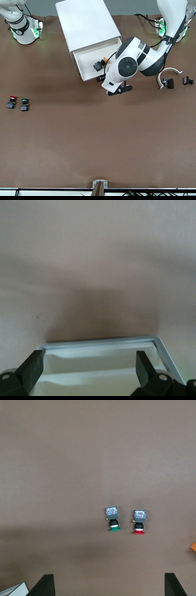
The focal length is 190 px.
- Along the gripper's pointing direction, would the green-capped button located at x=112, y=519 lie beyond a 30 cm advance? Yes or no?
- Yes.
